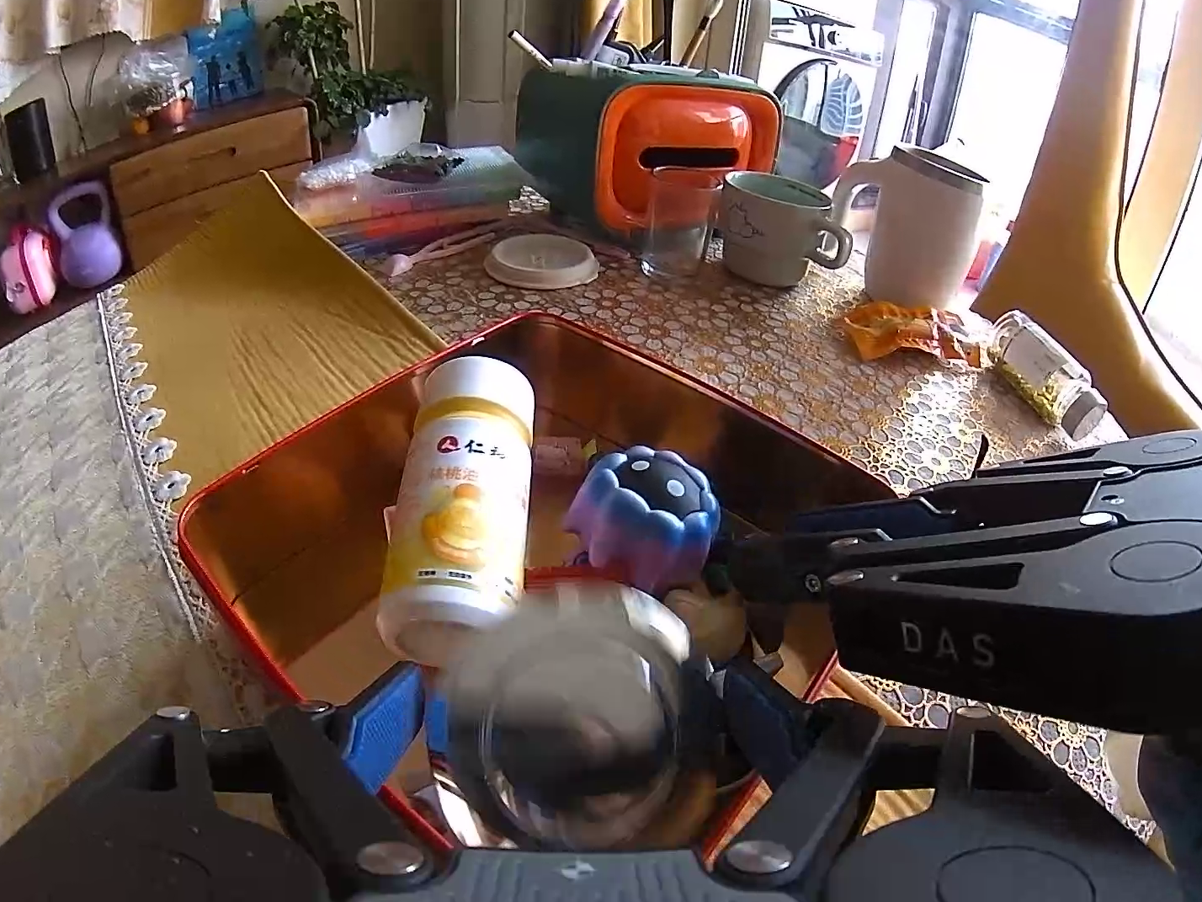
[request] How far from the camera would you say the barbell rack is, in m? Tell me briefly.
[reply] The camera can't see the barbell rack from here.
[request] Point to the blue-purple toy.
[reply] (650,509)
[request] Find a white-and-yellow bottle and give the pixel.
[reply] (463,509)
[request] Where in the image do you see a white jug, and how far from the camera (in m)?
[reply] (918,230), 0.386 metres
